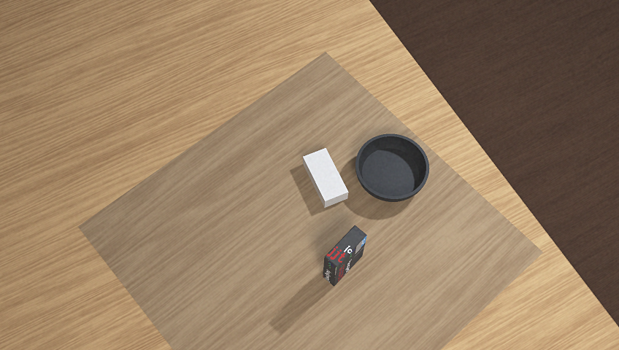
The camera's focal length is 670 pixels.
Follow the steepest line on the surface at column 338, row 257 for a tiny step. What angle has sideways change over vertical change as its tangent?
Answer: about 89 degrees
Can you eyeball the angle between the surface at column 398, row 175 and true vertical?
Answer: about 90 degrees
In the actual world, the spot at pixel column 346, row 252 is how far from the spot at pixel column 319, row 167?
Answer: about 12.1 cm
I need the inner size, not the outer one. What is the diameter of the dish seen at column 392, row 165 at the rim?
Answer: about 7.1 cm
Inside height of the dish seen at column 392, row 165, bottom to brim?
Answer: about 1.7 cm
